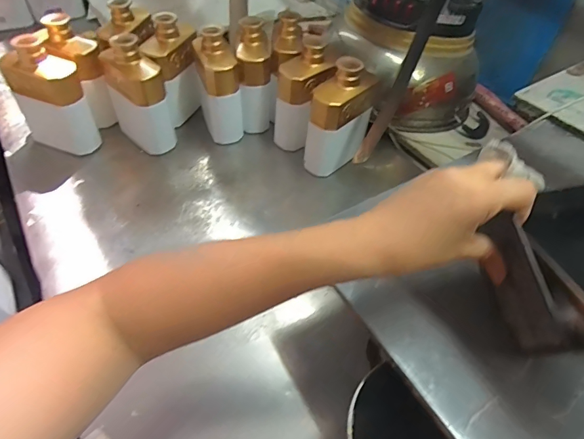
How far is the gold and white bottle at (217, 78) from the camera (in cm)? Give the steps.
Edge pixels: (210, 25), (228, 144)
Physical size ~ 19.4 cm
Size in the image = sqrt((228 - 210)**2 + (144 - 25)**2) = 120 px
Focal length ~ 390 px
Distance = focal length * physical size / size in the image = 390 * 19.4 / 120 = 63.0 cm
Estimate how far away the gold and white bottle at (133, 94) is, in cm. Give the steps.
Edge pixels: (122, 32), (157, 155)
Physical size ~ 19.9 cm
Size in the image = sqrt((157 - 122)**2 + (155 - 32)**2) = 128 px
Distance = focal length * physical size / size in the image = 390 * 19.9 / 128 = 60.6 cm
